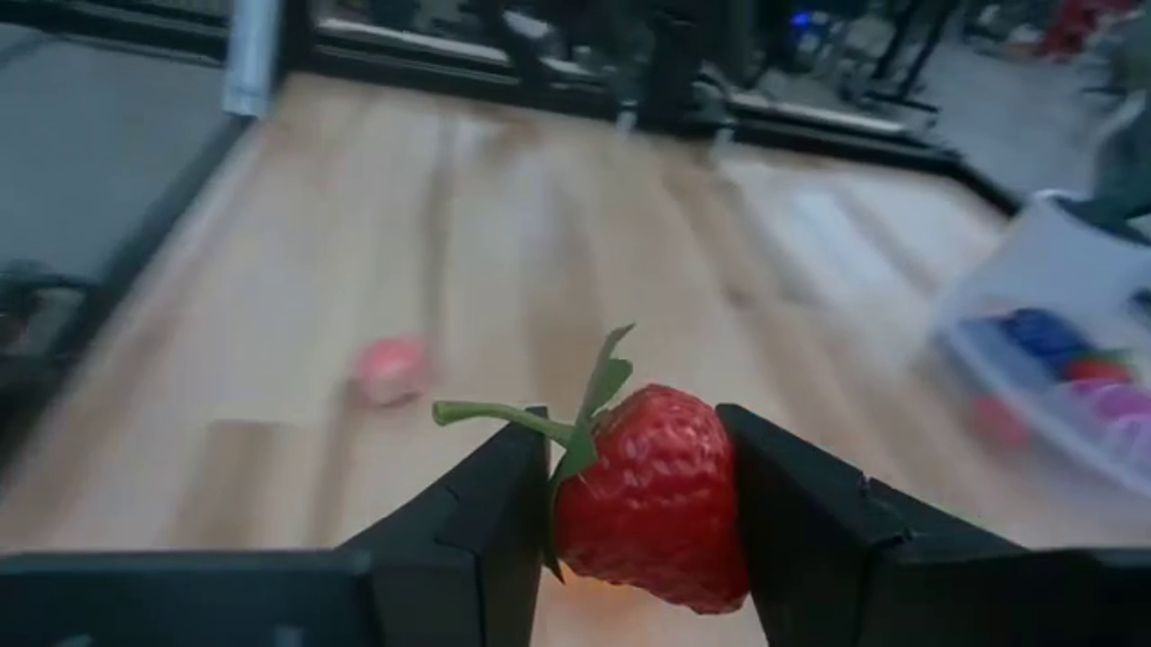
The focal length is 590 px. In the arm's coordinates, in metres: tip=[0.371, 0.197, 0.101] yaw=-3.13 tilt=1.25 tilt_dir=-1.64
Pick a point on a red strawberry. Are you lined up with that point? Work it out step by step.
Red strawberry: at (650, 495)
Spot straight below the gripper: (635, 427)
Offset right in the picture: about -0.002 m
Offset up in the picture: about -0.022 m
Picture right, in the arm's axes = (cos(yaw), sin(yaw)) = (cos(-3.13), sin(-3.13)) = (-1.000, -0.012)
Picture up, in the arm's axes = (-sin(yaw), cos(yaw)) = (0.012, -1.000)
Move = offset right * picture right + offset up * picture up = -0.002 * (-1.000, -0.012) + (-0.022) * (0.012, -1.000) = (0.002, 0.022) m
New position = tip + move = (0.371, 0.197) + (0.002, 0.022) = (0.373, 0.219) m
Length of the move = sqrt(0.002^2 + 0.022^2) = 0.022 m
Lined up (within 0.02 m)? 0.022 >= 0.02, so no
